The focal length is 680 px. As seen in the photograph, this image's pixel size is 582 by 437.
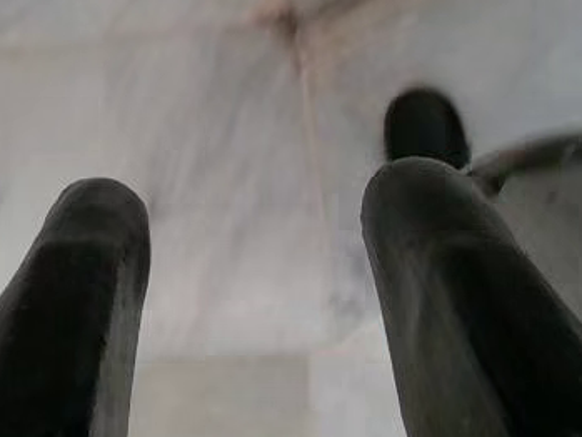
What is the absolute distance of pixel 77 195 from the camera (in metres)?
0.089

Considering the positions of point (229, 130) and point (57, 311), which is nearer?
point (57, 311)

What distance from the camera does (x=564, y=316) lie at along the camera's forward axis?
0.073 meters

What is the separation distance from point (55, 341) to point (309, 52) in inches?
22.98

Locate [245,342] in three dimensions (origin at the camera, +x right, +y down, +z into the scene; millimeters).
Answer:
(-47, 124, 683)

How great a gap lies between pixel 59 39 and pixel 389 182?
601 millimetres

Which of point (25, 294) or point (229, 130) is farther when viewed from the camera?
point (229, 130)

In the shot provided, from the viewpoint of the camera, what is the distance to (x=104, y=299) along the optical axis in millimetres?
67

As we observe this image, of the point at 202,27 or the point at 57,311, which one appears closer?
the point at 57,311

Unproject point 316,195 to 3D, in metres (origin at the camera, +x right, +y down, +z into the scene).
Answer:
(0.022, -0.022, 0.649)

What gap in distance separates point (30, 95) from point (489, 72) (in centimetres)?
43.2

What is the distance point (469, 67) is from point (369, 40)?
0.092m

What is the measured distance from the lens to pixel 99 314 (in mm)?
65

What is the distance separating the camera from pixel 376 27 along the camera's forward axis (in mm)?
615

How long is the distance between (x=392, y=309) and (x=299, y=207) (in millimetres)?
556

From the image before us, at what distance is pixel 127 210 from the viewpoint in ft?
0.281

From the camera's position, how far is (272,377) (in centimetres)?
69.0

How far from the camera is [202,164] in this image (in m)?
0.646

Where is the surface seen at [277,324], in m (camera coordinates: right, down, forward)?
(-0.015, 0.104, 0.678)

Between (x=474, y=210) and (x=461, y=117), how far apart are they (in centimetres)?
55.6

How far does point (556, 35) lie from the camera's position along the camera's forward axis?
615 millimetres
